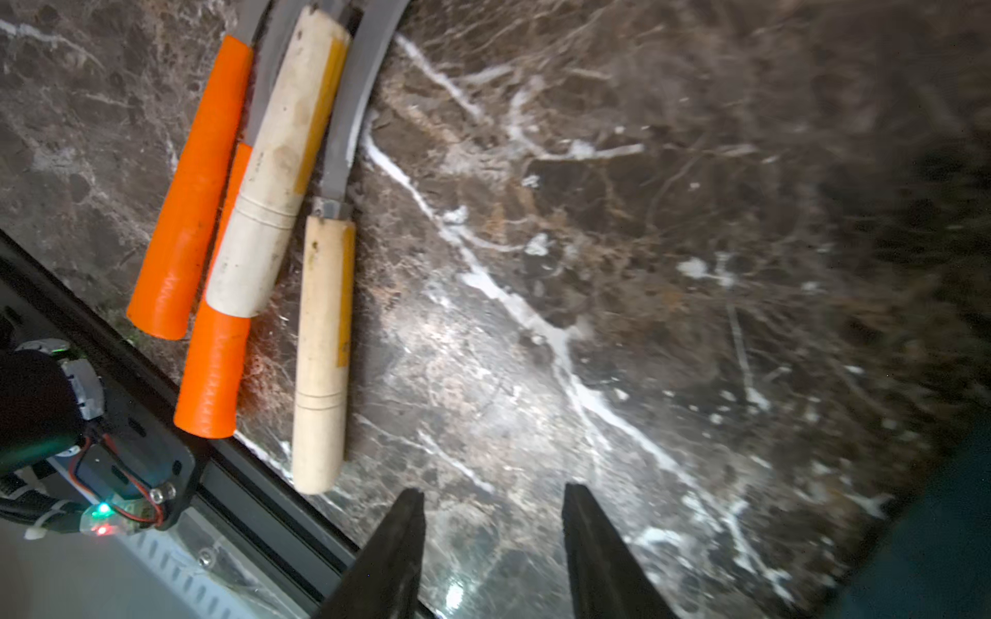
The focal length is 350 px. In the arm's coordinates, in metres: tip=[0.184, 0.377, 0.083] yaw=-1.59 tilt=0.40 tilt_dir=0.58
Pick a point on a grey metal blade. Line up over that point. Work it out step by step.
Grey metal blade: at (356, 95)
Going straight down, the gripper lands at: (532, 402)
Error right in the picture ≈ -0.079 m
Error up in the picture ≈ 0.130 m
Picture right, in the arm's axes = (cos(yaw), sin(yaw)) = (cos(-1.59), sin(-1.59)) = (-0.019, -1.000)
Picture up, in the arm's axes = (-sin(yaw), cos(yaw)) = (1.000, -0.019)
Move = error right * picture right + error up * picture up = -0.079 * (-0.019, -1.000) + 0.130 * (1.000, -0.019) = (0.132, 0.077) m
Goal = tip + move = (0.184, 0.377) + (0.132, 0.077) = (0.316, 0.454) m
Length of the move = sqrt(0.132^2 + 0.077^2) = 0.153 m
Lined up to begin with (within 0.02 m)? 0.153 >= 0.02, so no
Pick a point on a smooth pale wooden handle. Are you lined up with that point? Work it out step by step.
Smooth pale wooden handle: at (321, 353)
Going straight down, the gripper lands at: (532, 402)
Error right in the picture ≈ -0.095 m
Error up in the picture ≈ 0.021 m
Picture right, in the arm's axes = (cos(yaw), sin(yaw)) = (cos(-1.59), sin(-1.59)) = (-0.019, -1.000)
Picture up, in the arm's axes = (-sin(yaw), cos(yaw)) = (1.000, -0.019)
Move = error right * picture right + error up * picture up = -0.095 * (-0.019, -1.000) + 0.021 * (1.000, -0.019) = (0.023, 0.095) m
Goal = tip + move = (0.184, 0.377) + (0.023, 0.095) = (0.207, 0.472) m
Length of the move = sqrt(0.023^2 + 0.095^2) = 0.098 m
Lined up (within 0.02 m)? 0.098 >= 0.02, so no
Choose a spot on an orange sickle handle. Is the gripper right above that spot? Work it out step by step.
Orange sickle handle: at (163, 297)
Going straight down, the gripper lands at: (532, 402)
Error right in the picture ≈ -0.187 m
Error up in the picture ≈ 0.043 m
Picture right, in the arm's axes = (cos(yaw), sin(yaw)) = (cos(-1.59), sin(-1.59)) = (-0.019, -1.000)
Picture up, in the arm's axes = (-sin(yaw), cos(yaw)) = (1.000, -0.019)
Move = error right * picture right + error up * picture up = -0.187 * (-0.019, -1.000) + 0.043 * (1.000, -0.019) = (0.047, 0.186) m
Goal = tip + move = (0.184, 0.377) + (0.047, 0.186) = (0.231, 0.563) m
Length of the move = sqrt(0.047^2 + 0.186^2) = 0.192 m
Lined up (within 0.02 m)? 0.192 >= 0.02, so no
